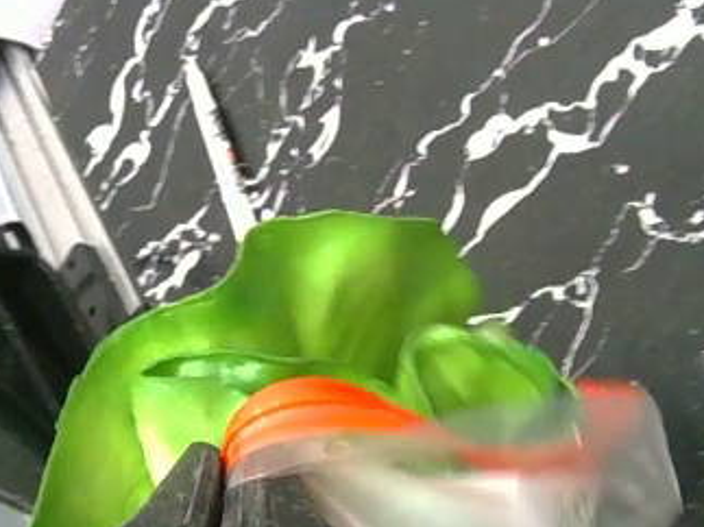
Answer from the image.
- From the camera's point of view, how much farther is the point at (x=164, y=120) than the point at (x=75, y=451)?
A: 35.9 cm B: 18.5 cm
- A
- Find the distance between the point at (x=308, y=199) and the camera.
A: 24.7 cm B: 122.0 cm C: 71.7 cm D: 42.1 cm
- D
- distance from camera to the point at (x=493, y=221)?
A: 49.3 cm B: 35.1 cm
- B
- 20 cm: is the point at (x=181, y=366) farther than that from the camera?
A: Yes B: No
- B
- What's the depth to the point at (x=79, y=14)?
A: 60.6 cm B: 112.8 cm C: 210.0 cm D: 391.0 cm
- A
